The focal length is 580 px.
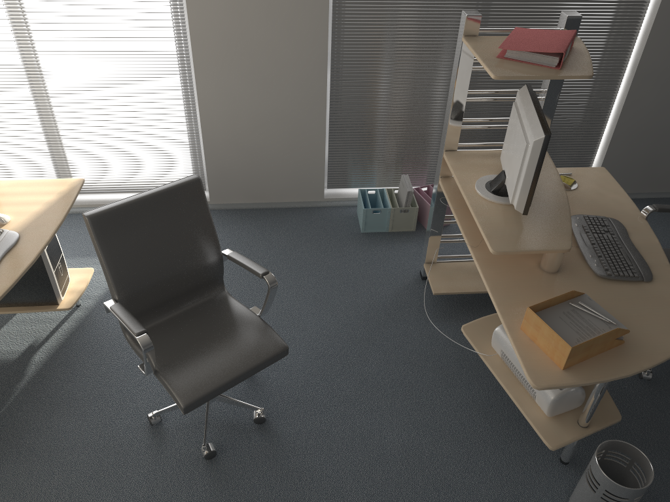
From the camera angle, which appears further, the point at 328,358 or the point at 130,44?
the point at 130,44

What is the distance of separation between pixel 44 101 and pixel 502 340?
3.02 metres

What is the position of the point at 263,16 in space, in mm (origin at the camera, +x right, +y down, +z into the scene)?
(-409, -1340, 3314)

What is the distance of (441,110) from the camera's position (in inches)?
152

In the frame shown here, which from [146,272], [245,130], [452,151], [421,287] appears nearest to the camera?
[146,272]

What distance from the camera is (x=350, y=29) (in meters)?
3.48

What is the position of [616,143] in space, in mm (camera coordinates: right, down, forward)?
(1973, -756, 4075)

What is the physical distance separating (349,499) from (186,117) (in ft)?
8.26

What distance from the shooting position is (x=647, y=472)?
221 centimetres

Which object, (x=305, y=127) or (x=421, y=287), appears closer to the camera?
(x=421, y=287)

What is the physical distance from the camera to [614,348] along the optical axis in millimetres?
2158

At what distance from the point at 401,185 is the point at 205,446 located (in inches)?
84.9

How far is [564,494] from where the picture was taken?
2476 mm

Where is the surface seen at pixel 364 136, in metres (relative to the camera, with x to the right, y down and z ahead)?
(0.20, -0.77, 3.93)

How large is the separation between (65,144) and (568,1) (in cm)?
326

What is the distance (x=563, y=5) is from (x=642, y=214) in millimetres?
1466

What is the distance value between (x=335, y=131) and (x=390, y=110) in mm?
391

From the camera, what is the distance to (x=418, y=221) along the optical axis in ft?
13.2

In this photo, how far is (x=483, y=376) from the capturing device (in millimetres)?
2966

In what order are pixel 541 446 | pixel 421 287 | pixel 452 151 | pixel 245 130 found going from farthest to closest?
1. pixel 245 130
2. pixel 421 287
3. pixel 452 151
4. pixel 541 446

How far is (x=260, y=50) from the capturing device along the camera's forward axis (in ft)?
11.2

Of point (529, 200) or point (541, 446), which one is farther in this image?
point (541, 446)

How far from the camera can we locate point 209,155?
3.83 meters
